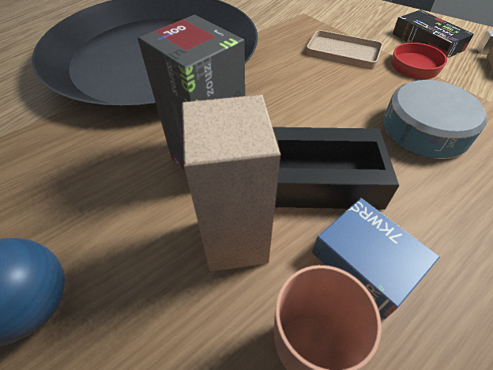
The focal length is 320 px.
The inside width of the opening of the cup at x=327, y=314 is 4 centimeters.
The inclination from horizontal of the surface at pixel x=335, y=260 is 90°.
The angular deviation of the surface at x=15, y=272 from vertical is 53°.
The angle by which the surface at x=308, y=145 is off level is 90°.
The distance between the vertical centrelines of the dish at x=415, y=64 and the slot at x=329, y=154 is 24 centimeters.
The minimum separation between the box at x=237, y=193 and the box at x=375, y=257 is 3 centimeters.
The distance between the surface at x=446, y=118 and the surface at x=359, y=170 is 11 centimeters.
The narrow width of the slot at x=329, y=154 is 3 centimeters.
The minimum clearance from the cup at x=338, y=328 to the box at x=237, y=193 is 4 centimeters.
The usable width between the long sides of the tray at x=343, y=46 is 5 centimeters.
